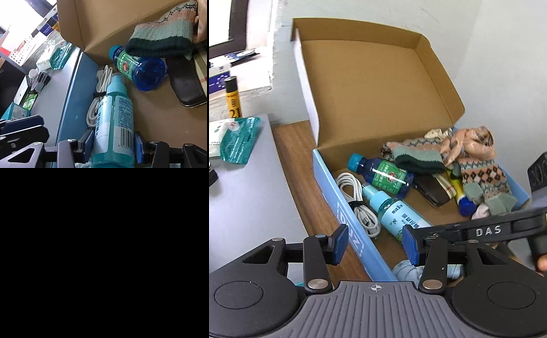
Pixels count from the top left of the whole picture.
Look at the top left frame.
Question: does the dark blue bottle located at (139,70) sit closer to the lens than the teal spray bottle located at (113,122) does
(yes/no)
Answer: No

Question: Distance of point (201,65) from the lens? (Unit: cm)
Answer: 13.5 cm

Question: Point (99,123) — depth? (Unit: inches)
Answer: 5.4 in

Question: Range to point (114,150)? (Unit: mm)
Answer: 110 mm

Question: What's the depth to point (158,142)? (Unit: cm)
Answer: 9.2 cm

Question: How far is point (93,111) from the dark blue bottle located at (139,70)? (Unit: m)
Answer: 0.093 m

